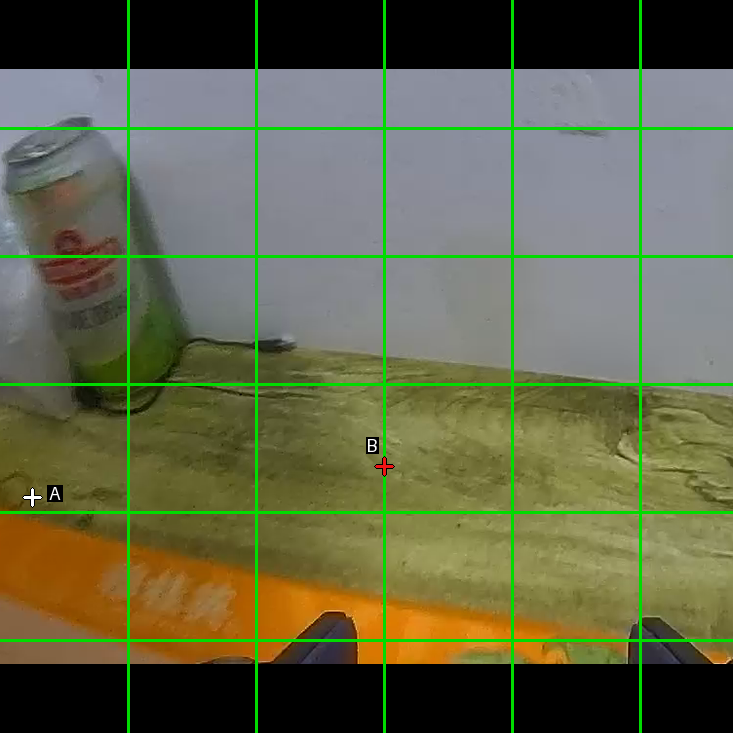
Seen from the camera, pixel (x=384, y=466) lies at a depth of 35.8 cm.
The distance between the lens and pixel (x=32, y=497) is 38.1 cm.
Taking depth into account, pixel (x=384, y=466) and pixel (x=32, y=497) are 20.4 cm apart.
